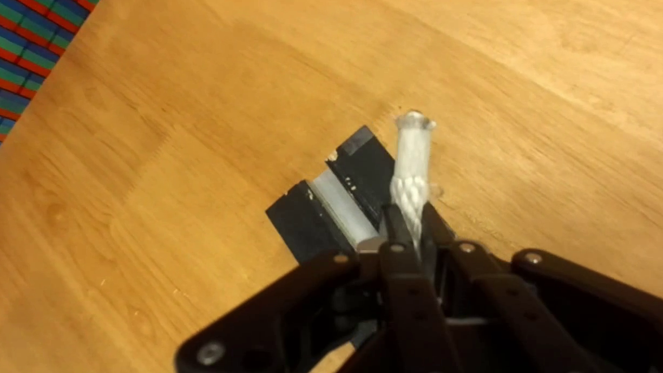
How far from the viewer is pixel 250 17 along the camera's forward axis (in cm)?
29.6

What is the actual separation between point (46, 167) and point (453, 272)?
0.35 metres

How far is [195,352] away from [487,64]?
0.22 m

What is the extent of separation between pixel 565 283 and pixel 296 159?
0.607 feet

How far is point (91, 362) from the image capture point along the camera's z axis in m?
0.29

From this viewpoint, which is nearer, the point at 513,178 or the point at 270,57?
the point at 513,178

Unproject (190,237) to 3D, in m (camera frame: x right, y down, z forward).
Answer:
(-0.099, 0.036, 0.281)

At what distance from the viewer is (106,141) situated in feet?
1.05

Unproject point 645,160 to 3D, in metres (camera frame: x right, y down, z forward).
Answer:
(0.162, -0.013, 0.203)

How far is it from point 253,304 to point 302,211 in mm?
97

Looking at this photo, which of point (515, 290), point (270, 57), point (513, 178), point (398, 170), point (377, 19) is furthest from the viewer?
point (270, 57)

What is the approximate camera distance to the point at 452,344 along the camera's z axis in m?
0.08

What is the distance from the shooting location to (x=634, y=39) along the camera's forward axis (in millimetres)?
214

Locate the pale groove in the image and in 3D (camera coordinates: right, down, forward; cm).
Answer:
[345, 208], at (0.6, 1.0, 18.7)

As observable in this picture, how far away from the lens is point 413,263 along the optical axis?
0.12 metres

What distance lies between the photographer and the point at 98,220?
309 millimetres

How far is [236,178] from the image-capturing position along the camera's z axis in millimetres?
277

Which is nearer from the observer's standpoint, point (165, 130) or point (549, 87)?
point (549, 87)
